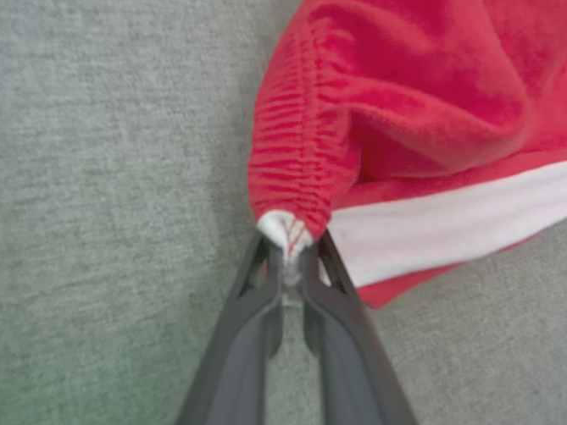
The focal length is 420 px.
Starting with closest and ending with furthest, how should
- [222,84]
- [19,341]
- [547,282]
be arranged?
[19,341] < [222,84] < [547,282]

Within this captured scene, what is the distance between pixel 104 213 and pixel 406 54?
0.273 ft

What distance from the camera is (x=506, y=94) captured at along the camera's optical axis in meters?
0.114

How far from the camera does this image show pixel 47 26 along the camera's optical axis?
0.309 feet

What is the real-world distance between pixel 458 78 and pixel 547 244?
10.1 centimetres

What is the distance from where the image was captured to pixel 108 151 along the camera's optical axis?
3.67 inches

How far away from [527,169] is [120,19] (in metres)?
0.157

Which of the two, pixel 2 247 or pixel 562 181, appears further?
pixel 562 181

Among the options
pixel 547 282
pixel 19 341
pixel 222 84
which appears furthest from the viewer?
pixel 547 282

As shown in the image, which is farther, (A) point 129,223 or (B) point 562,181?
(B) point 562,181

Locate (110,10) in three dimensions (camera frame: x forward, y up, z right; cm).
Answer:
(10.1, 5.2, -4.4)

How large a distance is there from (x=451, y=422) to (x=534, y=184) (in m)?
0.096

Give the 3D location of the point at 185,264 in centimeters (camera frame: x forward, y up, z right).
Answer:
(9.5, -1.1, -2.2)

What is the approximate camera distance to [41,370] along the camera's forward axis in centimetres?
8.0

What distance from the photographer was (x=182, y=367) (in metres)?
0.090

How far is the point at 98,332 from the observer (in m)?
0.085

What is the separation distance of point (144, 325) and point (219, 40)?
0.075 m

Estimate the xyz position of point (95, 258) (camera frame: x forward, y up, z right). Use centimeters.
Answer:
(8.8, -0.9, -3.9)

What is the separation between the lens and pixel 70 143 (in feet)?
0.297

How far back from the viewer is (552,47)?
13.7 cm

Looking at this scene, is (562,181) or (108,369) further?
(562,181)

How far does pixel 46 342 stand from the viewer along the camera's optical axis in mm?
81
